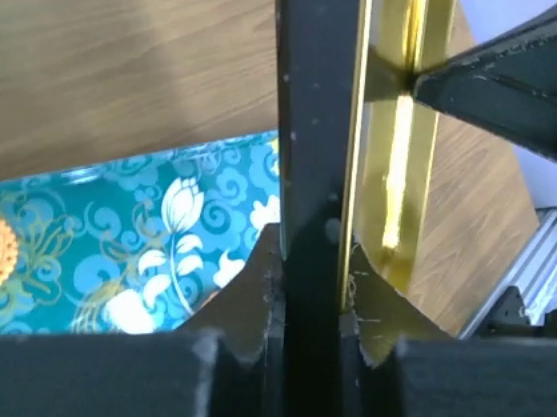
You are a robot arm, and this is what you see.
Operator: How much approach distance remains between the fingertips and the patterned tray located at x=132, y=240 in cm?
Robot: around 11.1 cm
Operator: Sideways, where's the patterned tray compared to the fingertips in cm?
Robot: left: 12.6 cm
